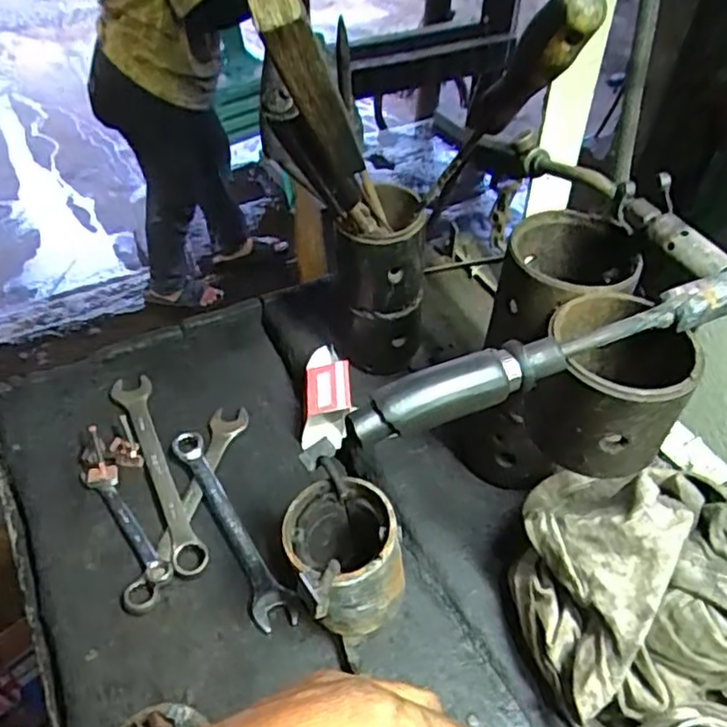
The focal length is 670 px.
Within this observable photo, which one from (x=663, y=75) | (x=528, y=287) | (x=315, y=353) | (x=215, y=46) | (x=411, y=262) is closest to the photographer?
(x=528, y=287)

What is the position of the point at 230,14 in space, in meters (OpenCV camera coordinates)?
(-0.301, -0.791, 1.522)

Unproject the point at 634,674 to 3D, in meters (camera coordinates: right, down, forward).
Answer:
(0.166, 0.190, 0.411)

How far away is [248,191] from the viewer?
2851mm

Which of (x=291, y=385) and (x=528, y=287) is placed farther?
(x=291, y=385)

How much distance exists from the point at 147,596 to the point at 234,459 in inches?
5.61

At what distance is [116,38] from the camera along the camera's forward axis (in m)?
1.655

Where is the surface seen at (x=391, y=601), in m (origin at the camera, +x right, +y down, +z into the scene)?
(0.019, 0.167, 0.472)

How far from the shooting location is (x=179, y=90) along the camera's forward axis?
1721 millimetres

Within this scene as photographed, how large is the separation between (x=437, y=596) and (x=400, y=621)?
0.036 meters

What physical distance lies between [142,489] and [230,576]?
121 millimetres

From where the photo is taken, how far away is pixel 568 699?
44.2cm

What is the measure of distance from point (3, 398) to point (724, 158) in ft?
6.299

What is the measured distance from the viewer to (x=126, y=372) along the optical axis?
68.8cm

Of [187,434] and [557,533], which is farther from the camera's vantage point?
[187,434]

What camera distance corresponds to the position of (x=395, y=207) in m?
0.608

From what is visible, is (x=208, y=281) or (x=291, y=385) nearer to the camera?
(x=291, y=385)

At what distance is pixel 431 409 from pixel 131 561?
1.101 ft

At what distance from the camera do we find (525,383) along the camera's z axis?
362mm

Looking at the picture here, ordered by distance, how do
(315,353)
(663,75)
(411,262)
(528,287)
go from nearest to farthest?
(528,287), (411,262), (315,353), (663,75)

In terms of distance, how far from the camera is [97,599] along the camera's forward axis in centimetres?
53.1

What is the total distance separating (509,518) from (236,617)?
236 mm

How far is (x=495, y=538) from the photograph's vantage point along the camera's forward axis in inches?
22.02
